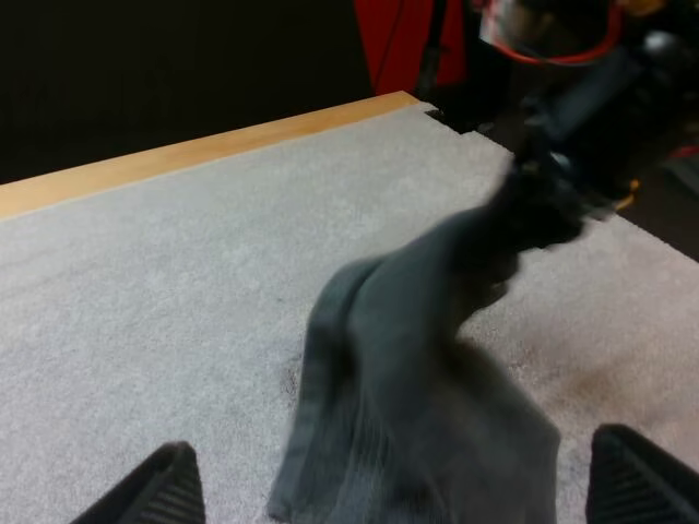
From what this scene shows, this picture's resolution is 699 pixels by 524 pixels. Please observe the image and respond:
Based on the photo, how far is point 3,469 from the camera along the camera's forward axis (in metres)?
0.369

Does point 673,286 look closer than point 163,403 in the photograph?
No

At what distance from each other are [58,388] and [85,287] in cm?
8.9

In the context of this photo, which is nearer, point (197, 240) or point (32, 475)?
point (32, 475)

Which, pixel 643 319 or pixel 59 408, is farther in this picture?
pixel 643 319

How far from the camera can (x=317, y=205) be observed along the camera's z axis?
59.8 cm

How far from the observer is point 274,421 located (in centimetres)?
41.6

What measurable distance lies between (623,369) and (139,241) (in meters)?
0.385

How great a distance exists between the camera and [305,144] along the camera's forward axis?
0.671 meters

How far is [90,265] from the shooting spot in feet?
1.624

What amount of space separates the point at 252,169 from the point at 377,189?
11.9 cm

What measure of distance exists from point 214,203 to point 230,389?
0.202 meters

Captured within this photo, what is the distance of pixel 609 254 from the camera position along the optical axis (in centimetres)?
62.3

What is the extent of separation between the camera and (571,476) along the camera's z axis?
42.5 centimetres

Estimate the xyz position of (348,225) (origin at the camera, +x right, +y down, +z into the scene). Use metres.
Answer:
(-0.012, -0.042, 0.585)

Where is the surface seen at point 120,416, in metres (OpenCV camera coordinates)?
(-0.146, 0.087, 0.405)

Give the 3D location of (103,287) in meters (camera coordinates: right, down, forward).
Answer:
(-0.186, 0.011, 0.481)

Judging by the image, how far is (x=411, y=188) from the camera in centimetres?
64.7

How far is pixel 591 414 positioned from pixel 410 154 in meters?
0.337

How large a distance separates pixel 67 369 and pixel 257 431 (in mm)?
129

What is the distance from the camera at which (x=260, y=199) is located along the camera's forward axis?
59.1cm
